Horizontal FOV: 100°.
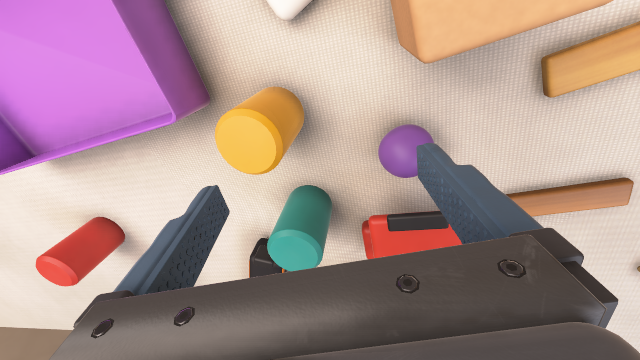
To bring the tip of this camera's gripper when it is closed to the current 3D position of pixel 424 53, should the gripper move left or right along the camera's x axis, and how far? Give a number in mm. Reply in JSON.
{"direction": "right", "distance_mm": 58}

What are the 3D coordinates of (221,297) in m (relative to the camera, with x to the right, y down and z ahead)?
(-0.023, 0.028, 0.064)

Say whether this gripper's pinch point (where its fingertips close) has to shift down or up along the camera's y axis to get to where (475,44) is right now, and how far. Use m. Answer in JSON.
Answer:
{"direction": "up", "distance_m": 0.070}

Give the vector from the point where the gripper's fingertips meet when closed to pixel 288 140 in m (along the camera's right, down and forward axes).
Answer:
(-0.027, -0.037, 0.094)

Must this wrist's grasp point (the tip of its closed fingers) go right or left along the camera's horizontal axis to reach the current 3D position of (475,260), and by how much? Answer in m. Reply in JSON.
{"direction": "right", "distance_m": 0.035}

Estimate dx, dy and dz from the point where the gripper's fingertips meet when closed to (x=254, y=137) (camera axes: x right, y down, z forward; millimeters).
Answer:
(-53, -36, 72)

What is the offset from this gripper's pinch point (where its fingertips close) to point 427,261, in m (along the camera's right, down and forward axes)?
(0.026, 0.018, -0.092)

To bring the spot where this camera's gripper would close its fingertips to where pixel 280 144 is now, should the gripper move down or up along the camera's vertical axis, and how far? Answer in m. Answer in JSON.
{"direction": "up", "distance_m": 0.030}

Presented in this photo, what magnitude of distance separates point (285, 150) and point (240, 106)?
0.173ft

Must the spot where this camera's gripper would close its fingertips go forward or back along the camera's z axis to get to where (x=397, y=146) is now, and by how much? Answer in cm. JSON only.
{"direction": "forward", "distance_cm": 10.7}

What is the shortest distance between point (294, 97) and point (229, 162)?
0.102 meters

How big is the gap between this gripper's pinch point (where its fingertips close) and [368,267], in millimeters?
93

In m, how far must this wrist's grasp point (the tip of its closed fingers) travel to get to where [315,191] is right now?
0.189

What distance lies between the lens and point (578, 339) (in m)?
0.041

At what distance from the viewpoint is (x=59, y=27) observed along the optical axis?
11.75 inches

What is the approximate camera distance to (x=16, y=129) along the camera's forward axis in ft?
1.255

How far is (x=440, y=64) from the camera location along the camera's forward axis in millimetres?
260

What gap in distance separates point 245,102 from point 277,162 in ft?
0.196

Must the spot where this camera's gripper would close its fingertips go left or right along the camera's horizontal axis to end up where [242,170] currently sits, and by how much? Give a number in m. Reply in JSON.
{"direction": "left", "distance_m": 0.068}

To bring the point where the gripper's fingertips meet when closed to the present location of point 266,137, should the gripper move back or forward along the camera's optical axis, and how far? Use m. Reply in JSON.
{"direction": "forward", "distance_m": 0.070}
